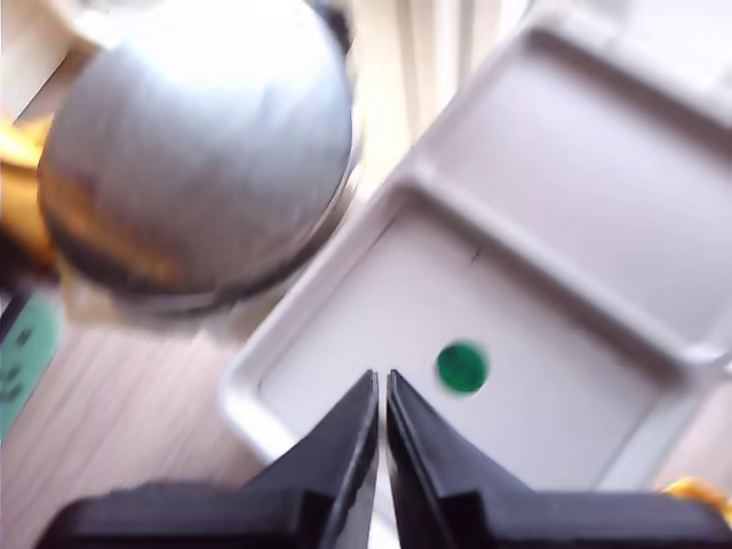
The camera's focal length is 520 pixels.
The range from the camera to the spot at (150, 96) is 44 cm.
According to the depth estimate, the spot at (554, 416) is 33 cm from the camera.
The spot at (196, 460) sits 94 cm from the camera.
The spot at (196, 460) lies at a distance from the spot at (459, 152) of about 80 cm.
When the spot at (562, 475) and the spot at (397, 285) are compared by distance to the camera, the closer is the spot at (562, 475).
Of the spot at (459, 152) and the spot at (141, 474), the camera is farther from the spot at (141, 474).
